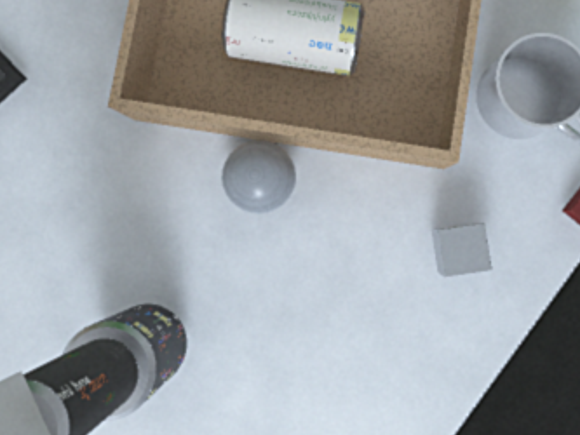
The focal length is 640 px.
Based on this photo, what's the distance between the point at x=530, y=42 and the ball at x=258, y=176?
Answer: 0.267 m
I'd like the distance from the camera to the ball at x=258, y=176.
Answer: 0.545 m
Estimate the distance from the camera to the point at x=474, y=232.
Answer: 0.555 m
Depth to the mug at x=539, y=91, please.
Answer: 0.588 m
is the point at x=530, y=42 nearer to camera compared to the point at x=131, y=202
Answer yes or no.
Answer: Yes
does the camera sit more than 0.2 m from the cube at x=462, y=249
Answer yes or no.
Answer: Yes
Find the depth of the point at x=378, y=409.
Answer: 0.603 m
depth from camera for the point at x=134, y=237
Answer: 0.620 m
